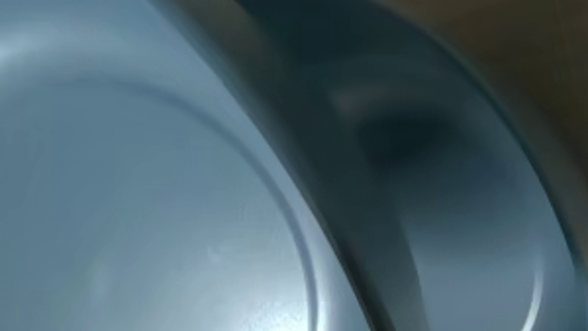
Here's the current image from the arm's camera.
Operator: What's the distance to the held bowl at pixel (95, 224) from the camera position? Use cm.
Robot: 14.3 cm.
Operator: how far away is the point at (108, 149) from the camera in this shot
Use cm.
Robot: 13.8 cm.
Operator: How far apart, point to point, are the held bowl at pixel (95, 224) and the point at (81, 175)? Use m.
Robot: 0.011 m.
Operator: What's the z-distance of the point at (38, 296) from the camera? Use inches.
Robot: 6.0 in.
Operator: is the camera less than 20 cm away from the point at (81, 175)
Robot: Yes.
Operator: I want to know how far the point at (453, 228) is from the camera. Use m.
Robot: 0.185 m.
